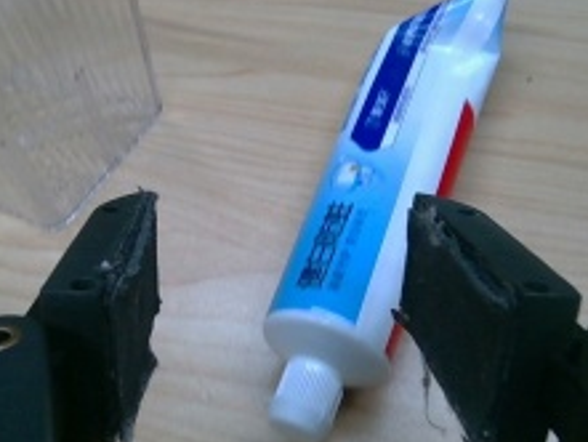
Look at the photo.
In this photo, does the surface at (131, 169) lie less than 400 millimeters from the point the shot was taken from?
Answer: yes
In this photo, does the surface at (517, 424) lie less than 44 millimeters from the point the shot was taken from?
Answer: no
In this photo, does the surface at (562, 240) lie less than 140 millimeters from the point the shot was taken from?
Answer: no
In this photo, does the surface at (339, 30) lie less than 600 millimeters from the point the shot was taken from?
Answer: yes
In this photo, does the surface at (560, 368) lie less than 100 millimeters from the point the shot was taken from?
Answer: yes
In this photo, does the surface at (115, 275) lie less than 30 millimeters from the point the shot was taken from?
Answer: no
